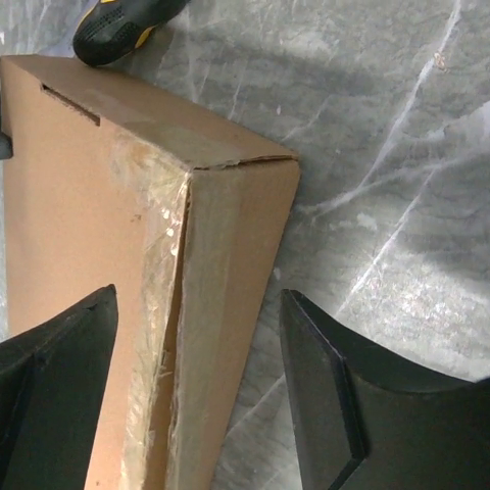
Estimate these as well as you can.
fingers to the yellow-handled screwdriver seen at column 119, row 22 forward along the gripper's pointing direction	14.9 cm
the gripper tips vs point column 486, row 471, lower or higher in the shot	Higher
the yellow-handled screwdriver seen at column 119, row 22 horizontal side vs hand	Left
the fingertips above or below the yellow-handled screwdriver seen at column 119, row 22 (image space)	Below
